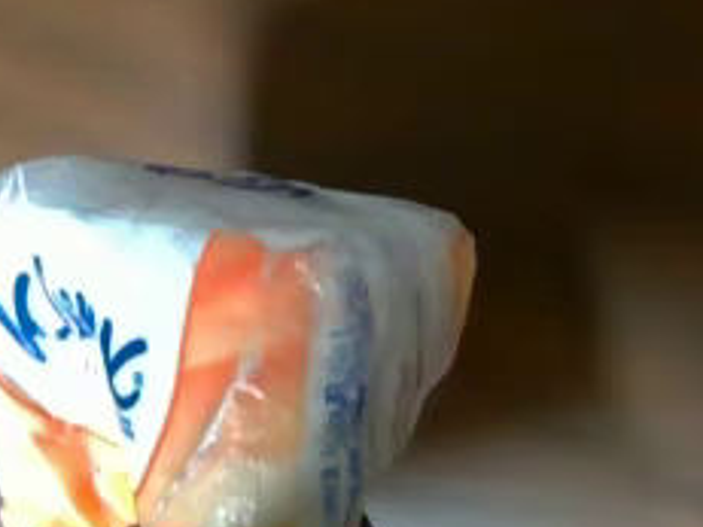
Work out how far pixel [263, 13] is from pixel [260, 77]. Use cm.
~0.9 cm

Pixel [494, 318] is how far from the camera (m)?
~0.134 m

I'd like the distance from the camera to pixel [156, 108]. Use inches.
~5.5 in

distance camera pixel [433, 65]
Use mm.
~130 mm

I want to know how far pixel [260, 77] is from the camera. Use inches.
~5.3 in

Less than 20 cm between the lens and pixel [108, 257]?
yes

